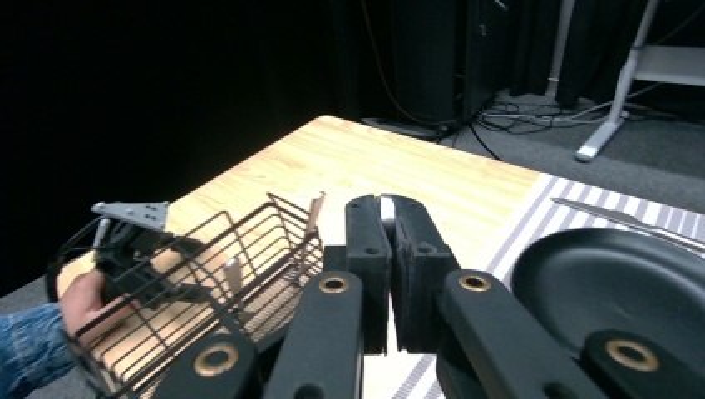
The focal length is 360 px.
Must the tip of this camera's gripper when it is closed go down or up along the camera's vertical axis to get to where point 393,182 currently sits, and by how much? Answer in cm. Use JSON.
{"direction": "up", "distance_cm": 3.5}

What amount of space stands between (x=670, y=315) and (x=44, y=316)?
0.652 meters

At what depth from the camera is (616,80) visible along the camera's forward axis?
5.802 feet

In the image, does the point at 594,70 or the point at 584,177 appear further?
the point at 594,70

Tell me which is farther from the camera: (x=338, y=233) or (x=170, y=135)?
(x=170, y=135)

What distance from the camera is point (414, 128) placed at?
72.89 inches

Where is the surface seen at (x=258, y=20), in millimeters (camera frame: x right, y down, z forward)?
(-372, -712, 1434)

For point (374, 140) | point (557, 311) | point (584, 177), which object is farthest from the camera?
point (584, 177)

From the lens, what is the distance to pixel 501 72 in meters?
2.010

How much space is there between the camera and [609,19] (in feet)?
5.403

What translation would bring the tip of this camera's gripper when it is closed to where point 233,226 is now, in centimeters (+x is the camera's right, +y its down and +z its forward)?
(-12.7, 2.1, 24.9)

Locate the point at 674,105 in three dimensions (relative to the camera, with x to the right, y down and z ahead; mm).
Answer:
(1558, -453, 1735)

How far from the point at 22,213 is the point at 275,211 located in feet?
3.291

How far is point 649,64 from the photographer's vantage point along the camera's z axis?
57.94 inches

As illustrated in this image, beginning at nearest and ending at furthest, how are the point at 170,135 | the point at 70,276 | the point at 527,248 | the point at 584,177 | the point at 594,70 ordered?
1. the point at 527,248
2. the point at 70,276
3. the point at 170,135
4. the point at 584,177
5. the point at 594,70

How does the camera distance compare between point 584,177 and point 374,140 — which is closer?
point 374,140

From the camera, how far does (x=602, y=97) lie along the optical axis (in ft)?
6.061

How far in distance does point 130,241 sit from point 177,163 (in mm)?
1076

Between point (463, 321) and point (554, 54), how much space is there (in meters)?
2.326

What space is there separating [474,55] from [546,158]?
56.7cm

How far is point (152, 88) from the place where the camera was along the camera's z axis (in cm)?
121.6

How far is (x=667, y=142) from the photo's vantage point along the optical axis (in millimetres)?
1603

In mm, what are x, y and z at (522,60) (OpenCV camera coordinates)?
(946, -768, 1989)

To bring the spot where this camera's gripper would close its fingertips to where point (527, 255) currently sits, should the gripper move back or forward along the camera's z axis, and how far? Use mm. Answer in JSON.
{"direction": "forward", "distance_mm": 293}

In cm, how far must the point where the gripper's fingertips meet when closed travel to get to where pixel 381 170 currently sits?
51.8

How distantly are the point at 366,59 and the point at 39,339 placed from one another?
1585 millimetres

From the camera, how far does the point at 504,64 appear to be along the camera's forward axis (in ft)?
6.597
